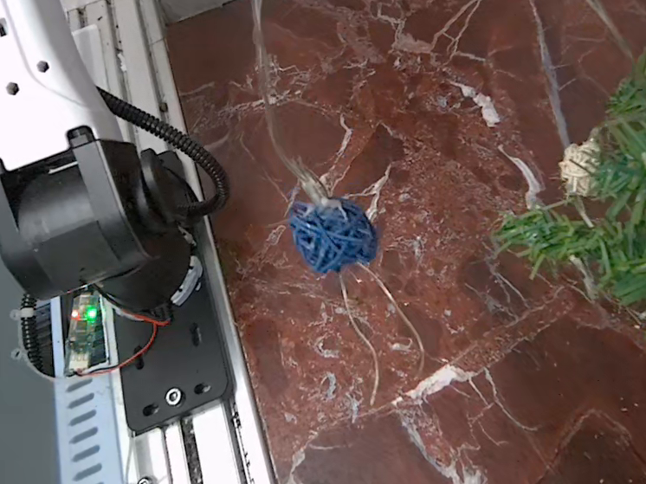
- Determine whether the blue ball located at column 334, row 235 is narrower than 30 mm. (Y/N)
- N
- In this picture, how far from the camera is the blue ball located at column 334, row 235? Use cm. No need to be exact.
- 42 cm
